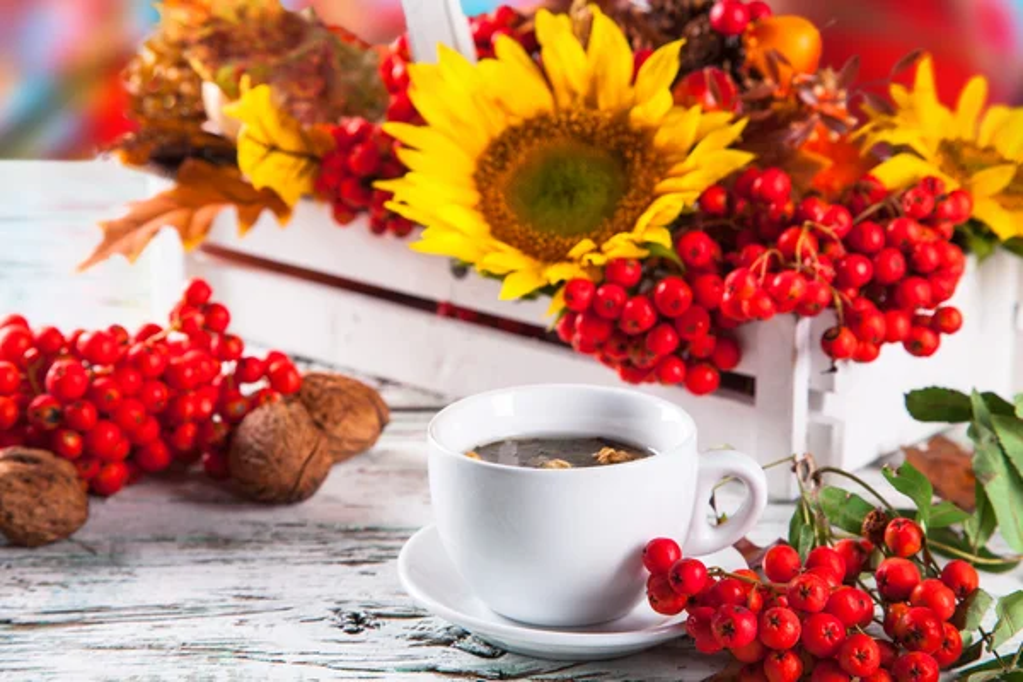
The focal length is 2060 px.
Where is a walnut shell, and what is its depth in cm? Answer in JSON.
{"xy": [278, 454], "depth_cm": 84.5}
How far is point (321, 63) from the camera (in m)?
1.047
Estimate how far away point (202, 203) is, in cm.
104.7
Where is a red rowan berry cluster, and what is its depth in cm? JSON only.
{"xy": [776, 278], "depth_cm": 82.5}
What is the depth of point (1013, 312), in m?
0.962
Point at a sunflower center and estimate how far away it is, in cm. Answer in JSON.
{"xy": [566, 181], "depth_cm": 90.6}
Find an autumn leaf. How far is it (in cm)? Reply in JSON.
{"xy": [186, 210], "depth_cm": 104.3}
